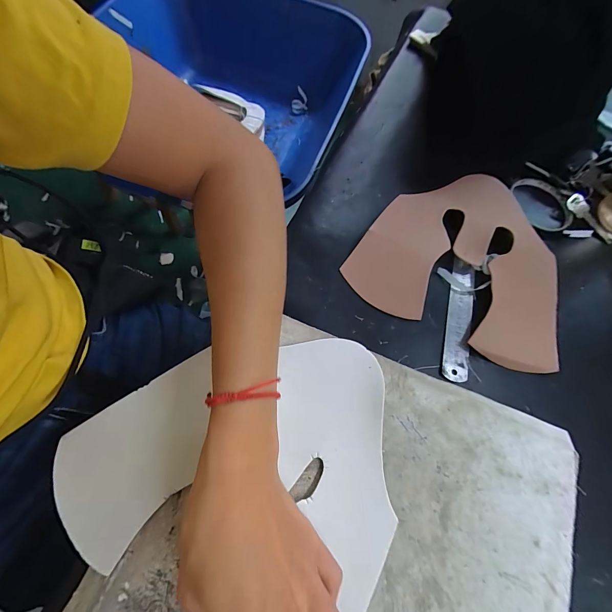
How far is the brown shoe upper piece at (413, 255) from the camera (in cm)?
34.6
